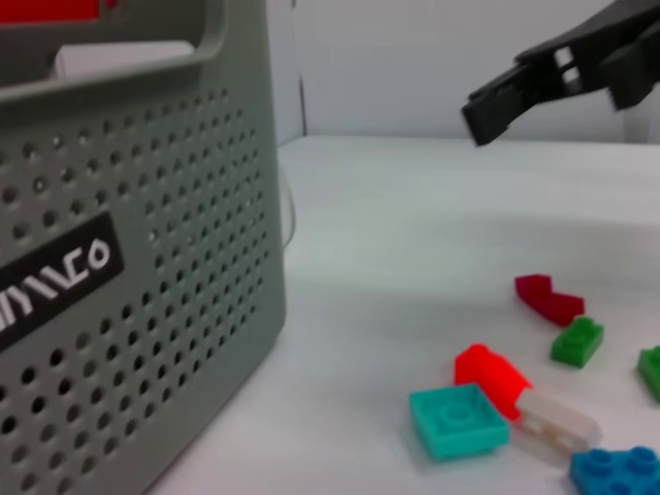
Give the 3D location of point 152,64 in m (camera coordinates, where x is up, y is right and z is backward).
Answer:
(0.061, -0.056, -0.207)

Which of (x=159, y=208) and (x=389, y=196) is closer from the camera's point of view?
(x=159, y=208)

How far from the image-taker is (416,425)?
0.898ft

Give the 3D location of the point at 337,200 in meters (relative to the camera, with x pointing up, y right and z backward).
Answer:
(0.048, 0.013, -0.580)

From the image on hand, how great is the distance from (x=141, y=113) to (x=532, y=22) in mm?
628

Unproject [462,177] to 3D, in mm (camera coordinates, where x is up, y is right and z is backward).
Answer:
(73, 137, -621)

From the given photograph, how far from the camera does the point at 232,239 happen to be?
27.7cm

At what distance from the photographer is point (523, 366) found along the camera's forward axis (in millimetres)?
312

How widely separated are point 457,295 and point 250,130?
0.579 ft

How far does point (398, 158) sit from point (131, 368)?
53.5 cm

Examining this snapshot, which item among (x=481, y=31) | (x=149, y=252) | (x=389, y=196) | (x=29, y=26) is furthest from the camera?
(x=481, y=31)

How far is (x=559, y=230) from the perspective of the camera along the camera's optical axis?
47.7 centimetres

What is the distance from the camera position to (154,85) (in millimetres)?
214

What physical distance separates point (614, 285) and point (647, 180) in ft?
0.77

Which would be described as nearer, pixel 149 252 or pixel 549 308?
pixel 149 252

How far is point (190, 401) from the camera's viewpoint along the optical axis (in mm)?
255

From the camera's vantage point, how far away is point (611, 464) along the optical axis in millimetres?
227

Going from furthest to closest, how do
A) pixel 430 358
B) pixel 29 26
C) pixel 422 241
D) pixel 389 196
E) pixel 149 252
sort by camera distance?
1. pixel 389 196
2. pixel 422 241
3. pixel 29 26
4. pixel 430 358
5. pixel 149 252

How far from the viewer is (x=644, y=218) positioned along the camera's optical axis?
488 millimetres

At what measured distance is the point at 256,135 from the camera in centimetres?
28.7

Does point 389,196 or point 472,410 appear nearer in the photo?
point 472,410

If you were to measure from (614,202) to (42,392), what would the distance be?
0.48 meters

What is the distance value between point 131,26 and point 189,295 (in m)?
0.19
